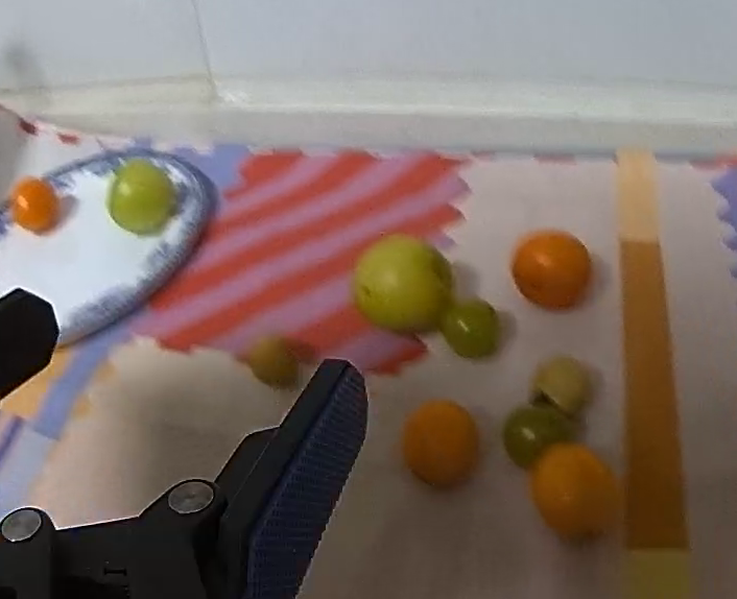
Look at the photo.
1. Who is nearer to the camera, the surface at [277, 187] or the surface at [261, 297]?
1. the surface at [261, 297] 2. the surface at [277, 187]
1
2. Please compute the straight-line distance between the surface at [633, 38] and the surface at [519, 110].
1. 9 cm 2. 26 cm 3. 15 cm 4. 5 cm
1
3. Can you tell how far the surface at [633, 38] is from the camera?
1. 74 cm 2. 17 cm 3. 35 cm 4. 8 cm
3
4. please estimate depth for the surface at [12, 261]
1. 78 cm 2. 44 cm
2
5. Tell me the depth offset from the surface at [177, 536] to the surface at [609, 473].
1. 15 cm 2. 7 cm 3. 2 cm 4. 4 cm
1
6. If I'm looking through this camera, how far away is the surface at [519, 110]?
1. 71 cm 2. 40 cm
2
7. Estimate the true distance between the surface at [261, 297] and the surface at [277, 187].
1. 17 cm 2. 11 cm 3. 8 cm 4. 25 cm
2
